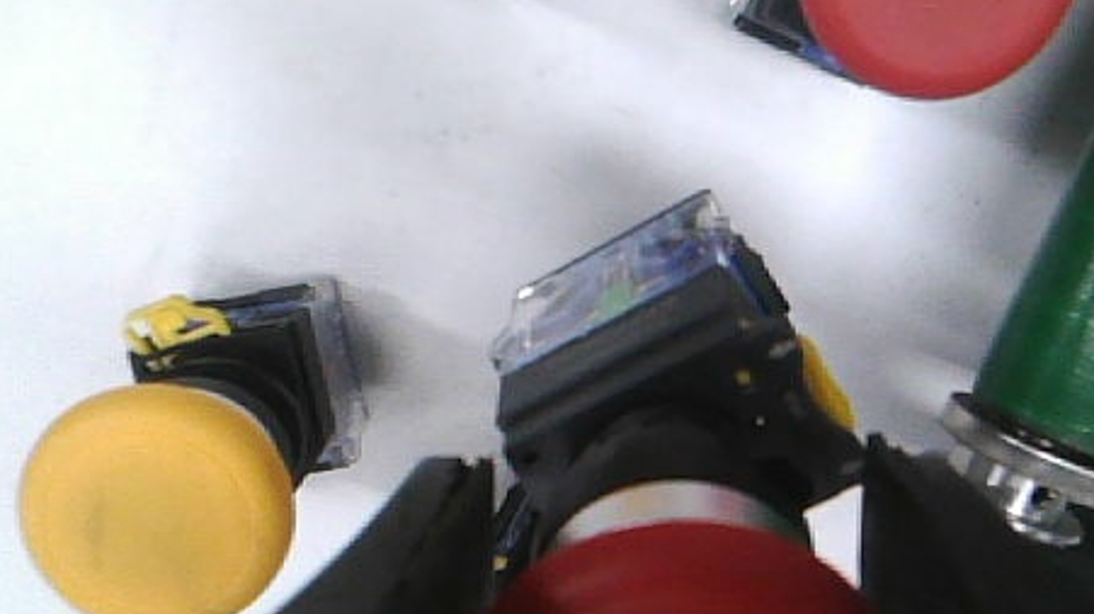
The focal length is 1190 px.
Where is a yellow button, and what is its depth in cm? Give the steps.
Location: (156, 493)
Opposite edges: (20, 508), (292, 508)
Size in the image = 292 - 20 = 272 px
Real size ≈ 3.8 cm
Distance from the camera = focal length × real size / size in the image = 1190 × 3.8 / 272 = 16.6 cm
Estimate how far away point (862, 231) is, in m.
0.248
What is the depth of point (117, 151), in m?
0.234
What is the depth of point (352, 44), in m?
0.232
